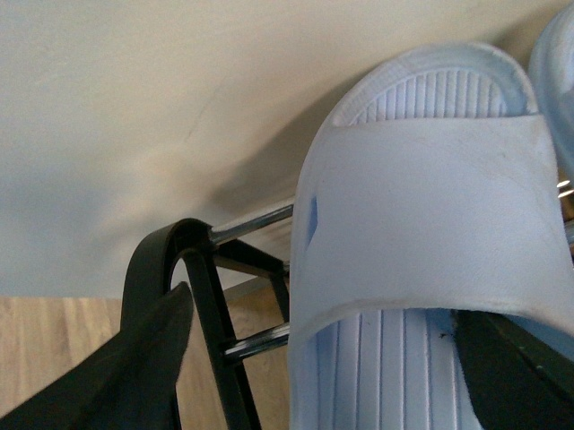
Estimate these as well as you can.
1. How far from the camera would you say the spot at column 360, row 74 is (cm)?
16.2 centimeters
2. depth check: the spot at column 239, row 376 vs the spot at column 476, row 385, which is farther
the spot at column 239, row 376
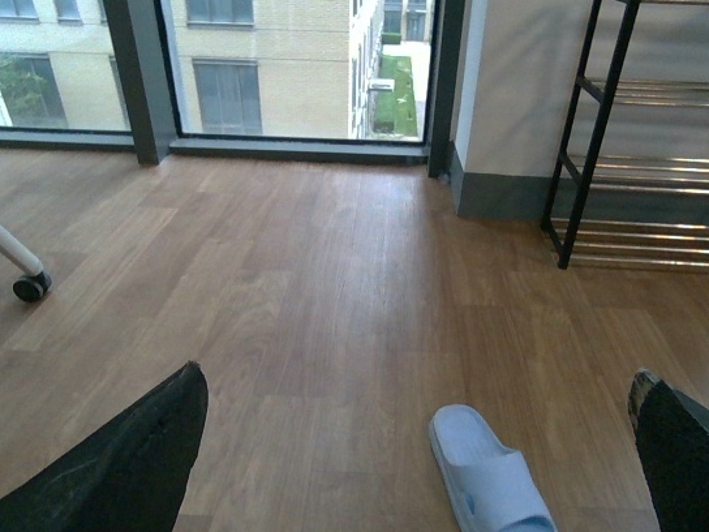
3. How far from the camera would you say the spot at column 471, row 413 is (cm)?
70.5 centimeters
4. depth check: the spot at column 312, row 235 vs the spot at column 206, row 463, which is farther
the spot at column 312, row 235
